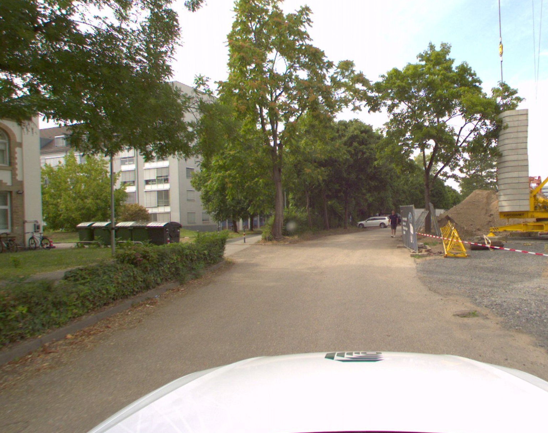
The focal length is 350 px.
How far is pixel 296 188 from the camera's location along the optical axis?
72.8 ft

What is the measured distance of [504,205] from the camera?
51.6ft

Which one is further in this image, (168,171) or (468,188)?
(468,188)

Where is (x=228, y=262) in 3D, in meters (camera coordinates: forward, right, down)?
(12.54, -1.42, 1.55)

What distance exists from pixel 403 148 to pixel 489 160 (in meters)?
61.2

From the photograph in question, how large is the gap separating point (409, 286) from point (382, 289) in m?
0.68

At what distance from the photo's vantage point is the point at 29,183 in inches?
923

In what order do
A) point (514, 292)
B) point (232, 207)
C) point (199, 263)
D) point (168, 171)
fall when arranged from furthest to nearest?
1. point (168, 171)
2. point (232, 207)
3. point (199, 263)
4. point (514, 292)

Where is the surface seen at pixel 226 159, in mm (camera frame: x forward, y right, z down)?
(20100, -2342, -3065)

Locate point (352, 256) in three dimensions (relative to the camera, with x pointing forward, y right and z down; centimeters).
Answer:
(1339, 316, 154)

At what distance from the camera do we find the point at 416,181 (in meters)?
64.4

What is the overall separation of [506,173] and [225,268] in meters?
14.2

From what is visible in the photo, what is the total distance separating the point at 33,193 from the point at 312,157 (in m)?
16.2

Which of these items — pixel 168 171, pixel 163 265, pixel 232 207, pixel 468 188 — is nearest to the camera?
pixel 163 265

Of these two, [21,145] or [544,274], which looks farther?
[21,145]

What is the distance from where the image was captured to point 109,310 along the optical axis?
20.1ft

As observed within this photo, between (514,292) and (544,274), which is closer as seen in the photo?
(514,292)

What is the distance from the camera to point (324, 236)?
25.4m

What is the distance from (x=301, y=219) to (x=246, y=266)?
15.3 m

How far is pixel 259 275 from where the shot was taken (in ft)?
31.3

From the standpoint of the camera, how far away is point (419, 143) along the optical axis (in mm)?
19162

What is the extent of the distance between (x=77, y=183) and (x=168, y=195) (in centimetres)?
1270

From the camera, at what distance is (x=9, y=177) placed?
75.0 feet
